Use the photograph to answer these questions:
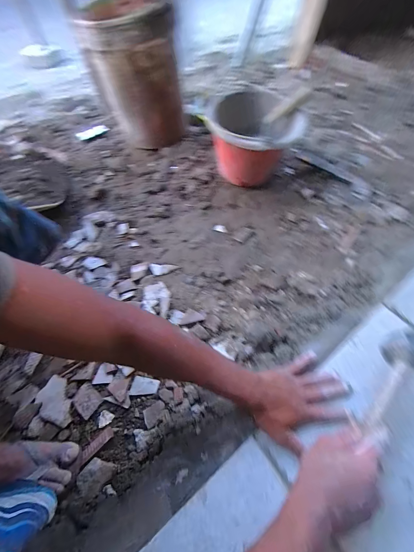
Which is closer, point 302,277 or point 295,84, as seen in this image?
point 302,277

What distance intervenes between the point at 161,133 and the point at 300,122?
54.5 cm

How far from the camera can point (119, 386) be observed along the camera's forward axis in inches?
19.87

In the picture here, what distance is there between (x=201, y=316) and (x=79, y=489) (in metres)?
0.398

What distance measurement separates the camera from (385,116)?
107.7cm

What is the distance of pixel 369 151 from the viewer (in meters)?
0.929

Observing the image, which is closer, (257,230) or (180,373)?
(180,373)

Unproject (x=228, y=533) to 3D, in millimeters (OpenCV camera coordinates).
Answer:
(32, 378, 336)

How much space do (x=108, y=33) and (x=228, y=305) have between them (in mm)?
842

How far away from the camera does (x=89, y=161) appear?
3.120ft

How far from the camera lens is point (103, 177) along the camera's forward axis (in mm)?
871

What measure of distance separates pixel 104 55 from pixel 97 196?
1.358 ft

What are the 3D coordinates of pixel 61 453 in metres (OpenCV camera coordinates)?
(-0.276, 0.338, 0.437)

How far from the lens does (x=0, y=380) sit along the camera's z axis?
532mm

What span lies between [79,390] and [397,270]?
824 millimetres

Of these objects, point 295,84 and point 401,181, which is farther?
point 295,84

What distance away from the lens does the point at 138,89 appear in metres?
0.811

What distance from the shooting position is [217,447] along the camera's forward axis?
1.287 ft

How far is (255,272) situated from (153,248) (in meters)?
0.315

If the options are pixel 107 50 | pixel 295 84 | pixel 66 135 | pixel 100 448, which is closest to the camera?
pixel 100 448

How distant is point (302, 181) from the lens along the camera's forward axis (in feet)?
2.791

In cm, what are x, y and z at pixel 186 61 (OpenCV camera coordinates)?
(-16.0, -169.4, 184.6)

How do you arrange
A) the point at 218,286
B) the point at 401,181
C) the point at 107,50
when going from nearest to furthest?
the point at 218,286
the point at 107,50
the point at 401,181
